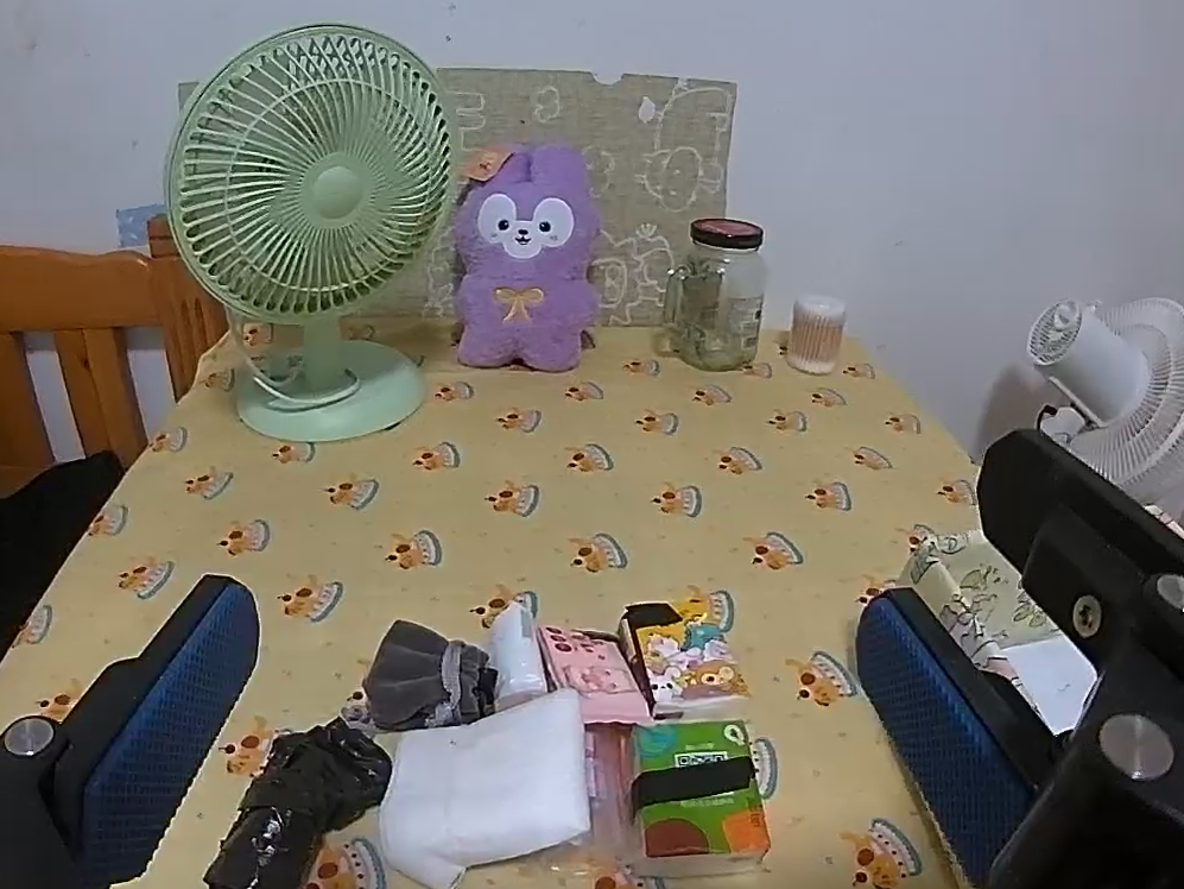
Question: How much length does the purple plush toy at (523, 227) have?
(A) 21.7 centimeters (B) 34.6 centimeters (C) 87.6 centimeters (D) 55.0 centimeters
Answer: A

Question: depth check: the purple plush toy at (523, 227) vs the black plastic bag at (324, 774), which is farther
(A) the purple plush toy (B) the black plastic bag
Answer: A

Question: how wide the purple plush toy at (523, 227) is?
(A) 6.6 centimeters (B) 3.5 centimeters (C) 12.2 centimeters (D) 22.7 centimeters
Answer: C

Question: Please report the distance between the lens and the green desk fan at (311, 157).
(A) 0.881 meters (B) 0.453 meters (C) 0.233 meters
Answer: B

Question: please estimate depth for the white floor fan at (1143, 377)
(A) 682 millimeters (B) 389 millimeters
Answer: A

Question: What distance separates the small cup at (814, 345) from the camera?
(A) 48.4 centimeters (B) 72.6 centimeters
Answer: B

